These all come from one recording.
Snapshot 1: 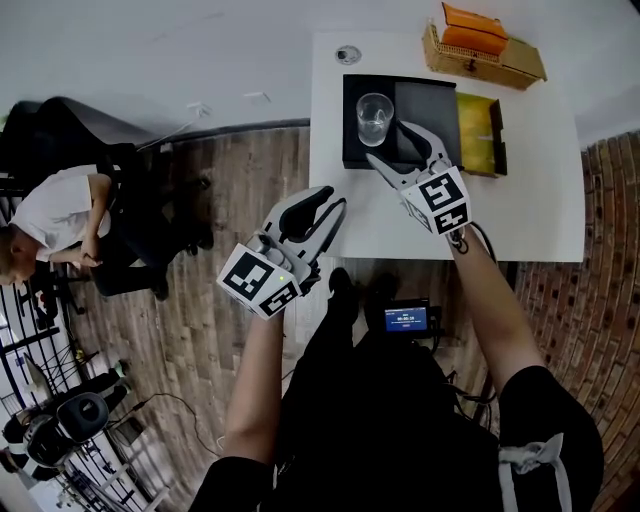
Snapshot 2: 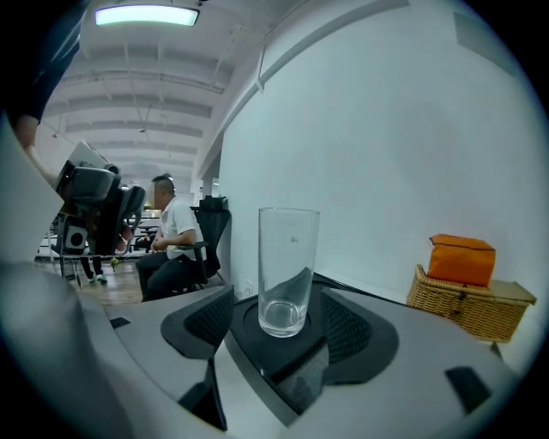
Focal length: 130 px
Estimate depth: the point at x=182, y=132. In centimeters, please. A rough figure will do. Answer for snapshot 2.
approximately 323 centimeters
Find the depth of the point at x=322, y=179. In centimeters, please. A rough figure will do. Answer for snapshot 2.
approximately 46 centimeters
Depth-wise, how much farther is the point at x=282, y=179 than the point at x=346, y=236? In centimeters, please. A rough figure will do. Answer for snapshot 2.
approximately 25 centimeters
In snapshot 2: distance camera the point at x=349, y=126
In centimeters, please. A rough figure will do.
approximately 36 centimeters
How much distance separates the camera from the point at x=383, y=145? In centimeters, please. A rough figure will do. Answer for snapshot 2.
approximately 29 centimeters
